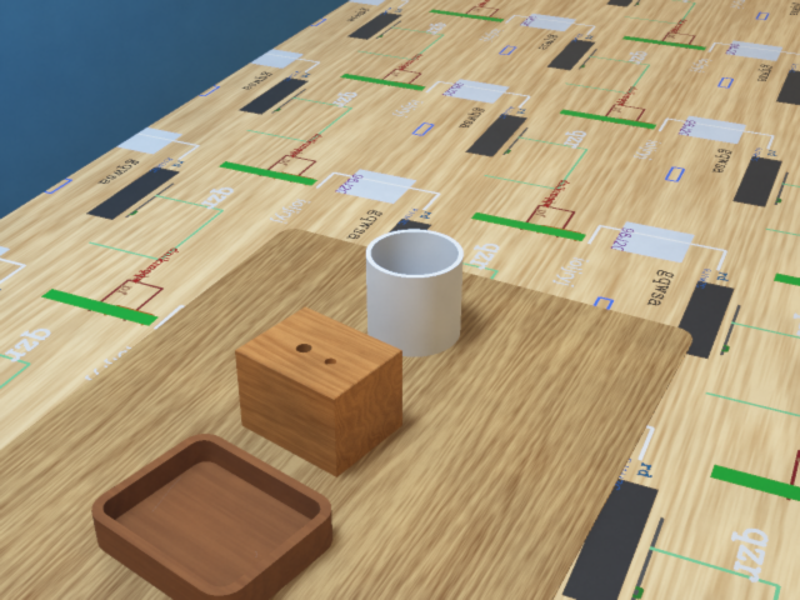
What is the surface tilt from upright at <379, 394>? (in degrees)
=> 0°.
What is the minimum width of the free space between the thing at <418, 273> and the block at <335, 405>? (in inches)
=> 1.9 in.
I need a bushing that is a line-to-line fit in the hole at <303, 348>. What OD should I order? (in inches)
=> 0.3 in.
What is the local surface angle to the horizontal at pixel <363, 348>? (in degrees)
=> 0°.
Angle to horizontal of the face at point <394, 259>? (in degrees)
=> 90°.
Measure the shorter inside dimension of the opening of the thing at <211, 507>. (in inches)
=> 2.7 in.
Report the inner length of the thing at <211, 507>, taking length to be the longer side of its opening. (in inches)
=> 3.3 in.
